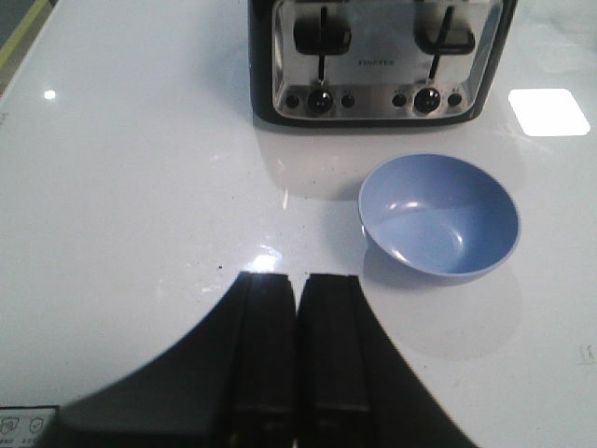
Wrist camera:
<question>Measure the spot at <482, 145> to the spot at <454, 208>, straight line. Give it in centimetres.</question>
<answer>11.7</answer>
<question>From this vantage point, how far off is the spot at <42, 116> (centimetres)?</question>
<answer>54.0</answer>
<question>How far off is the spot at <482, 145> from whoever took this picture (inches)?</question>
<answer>20.2</answer>
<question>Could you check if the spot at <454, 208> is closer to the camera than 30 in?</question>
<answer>yes</answer>
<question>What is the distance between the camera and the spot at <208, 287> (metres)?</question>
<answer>0.400</answer>
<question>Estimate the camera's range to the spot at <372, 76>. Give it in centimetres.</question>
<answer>47.4</answer>
